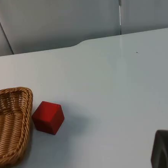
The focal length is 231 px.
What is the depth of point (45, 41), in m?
0.845
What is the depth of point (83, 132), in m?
0.508
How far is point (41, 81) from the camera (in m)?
0.662
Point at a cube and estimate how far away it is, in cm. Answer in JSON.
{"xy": [47, 117], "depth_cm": 49.1}
